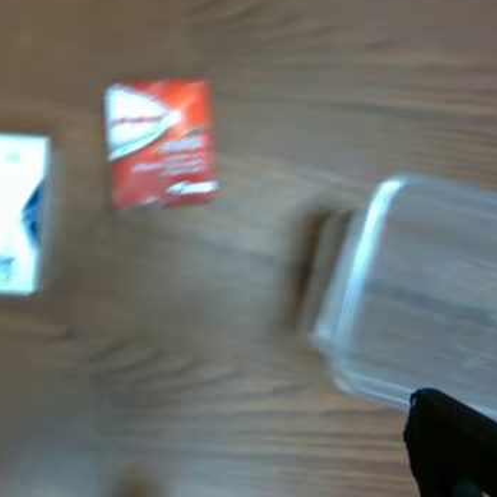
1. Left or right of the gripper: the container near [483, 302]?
right
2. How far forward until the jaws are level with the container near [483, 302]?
24 cm
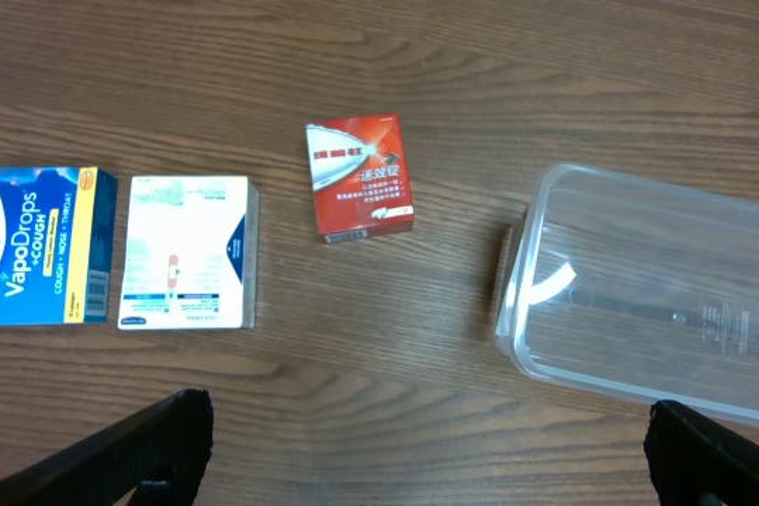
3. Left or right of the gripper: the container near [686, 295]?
right
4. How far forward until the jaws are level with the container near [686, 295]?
25 cm
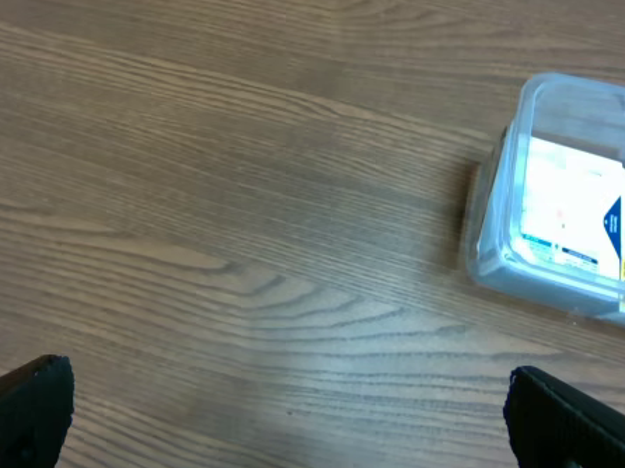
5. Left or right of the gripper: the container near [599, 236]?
right
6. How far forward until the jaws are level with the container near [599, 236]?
21 cm
